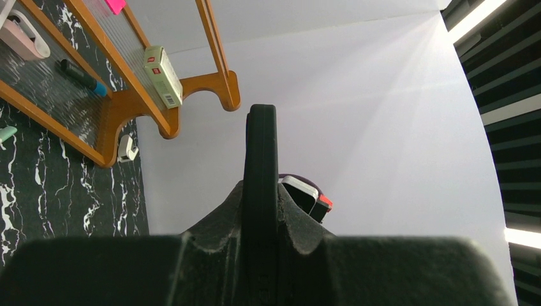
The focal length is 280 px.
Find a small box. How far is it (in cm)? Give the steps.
Pixel: (158, 68)
Edges: (148, 47), (177, 106)
Span in pixels = sqrt((177 - 148)^2 + (106 - 47)^2) = 66 px
Physical span: about 12.3 cm
Distance from the camera = focal length * physical span / span in pixels = 280 * 12.3 / 66 = 52.2 cm
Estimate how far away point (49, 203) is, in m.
0.42
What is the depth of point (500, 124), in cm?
221.7
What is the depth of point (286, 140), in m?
0.79
